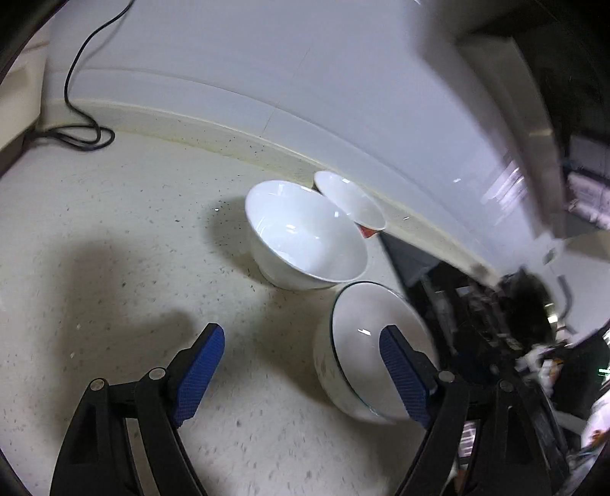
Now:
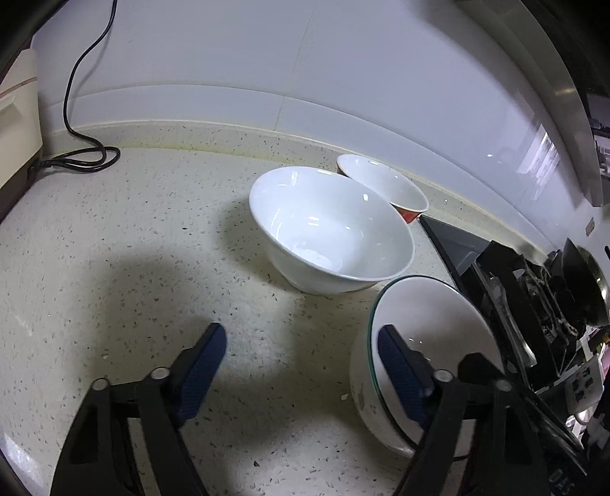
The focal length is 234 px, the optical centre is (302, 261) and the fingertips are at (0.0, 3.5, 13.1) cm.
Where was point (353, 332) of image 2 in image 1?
[315, 321]
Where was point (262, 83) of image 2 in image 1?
[258, 92]
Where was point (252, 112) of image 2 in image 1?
[243, 117]
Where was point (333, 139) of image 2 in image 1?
[311, 152]
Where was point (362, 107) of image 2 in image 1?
[343, 128]
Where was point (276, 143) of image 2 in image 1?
[261, 149]
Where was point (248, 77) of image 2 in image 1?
[247, 84]
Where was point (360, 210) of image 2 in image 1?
[330, 224]
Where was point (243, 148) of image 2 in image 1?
[229, 149]
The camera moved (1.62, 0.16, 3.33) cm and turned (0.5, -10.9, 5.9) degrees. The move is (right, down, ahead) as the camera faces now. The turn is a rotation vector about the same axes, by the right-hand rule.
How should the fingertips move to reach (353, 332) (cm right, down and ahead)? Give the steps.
Same point in image 1: (315, 321)
Lens distortion: too large to triangulate
Depth by eye: about 14.9 cm
Right of the camera: about 3.4 cm
Down from the camera: about 4.7 cm
From the fingertips = (right, down, depth) - fingertips = (3.4, 4.7, 14.9) - (0.0, 3.5, 13.1) = (3.4, 1.2, 1.8) cm
Would closing now pinch that exact spot? maybe
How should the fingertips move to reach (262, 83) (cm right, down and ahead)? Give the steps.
Same point in image 1: (258, 92)
Lens distortion: too large to triangulate
Depth by eye: about 21.3 cm
Right of the camera: about -4.7 cm
Down from the camera: about -20.8 cm
From the fingertips = (right, down, depth) - fingertips = (-4.7, -20.8, 21.3) - (0.0, 3.5, 13.1) = (-4.7, -24.3, 8.2) cm
Would closing now pinch that exact spot? no
